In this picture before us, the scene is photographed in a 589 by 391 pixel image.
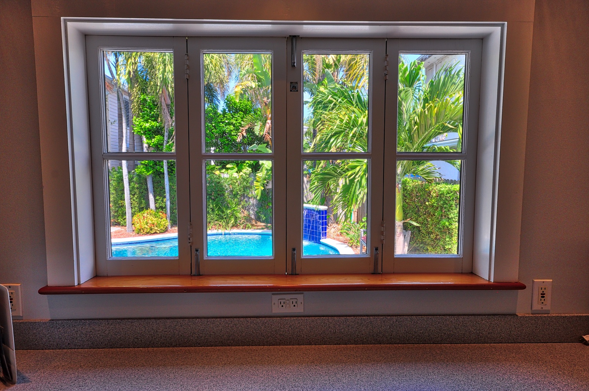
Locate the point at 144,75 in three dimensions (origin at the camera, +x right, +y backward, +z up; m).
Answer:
(-0.64, -1.28, 0.51)

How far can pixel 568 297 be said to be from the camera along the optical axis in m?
1.27

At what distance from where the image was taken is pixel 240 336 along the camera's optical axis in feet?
3.97

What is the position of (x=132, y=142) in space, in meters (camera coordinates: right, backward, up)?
(-0.70, -1.30, 0.23)

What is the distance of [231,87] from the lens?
1293 mm

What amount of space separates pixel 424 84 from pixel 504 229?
0.69m

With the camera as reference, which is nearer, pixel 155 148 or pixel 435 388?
pixel 435 388

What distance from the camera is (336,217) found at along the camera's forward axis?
1.36 meters

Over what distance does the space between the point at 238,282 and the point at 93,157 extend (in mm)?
818

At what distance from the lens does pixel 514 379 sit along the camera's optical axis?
1.02 m

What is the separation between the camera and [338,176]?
4.40 ft

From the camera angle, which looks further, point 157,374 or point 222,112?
point 222,112

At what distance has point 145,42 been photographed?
1259mm

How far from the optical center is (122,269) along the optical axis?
1.32m

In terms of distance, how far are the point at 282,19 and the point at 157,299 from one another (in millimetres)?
1201

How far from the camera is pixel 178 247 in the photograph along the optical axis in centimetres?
133

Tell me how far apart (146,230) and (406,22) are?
54.0 inches

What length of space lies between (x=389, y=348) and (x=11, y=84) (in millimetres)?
1771

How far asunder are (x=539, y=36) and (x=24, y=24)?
196 centimetres

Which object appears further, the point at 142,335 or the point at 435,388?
the point at 142,335

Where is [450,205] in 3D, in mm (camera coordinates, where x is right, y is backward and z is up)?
(700, -1359, -47)
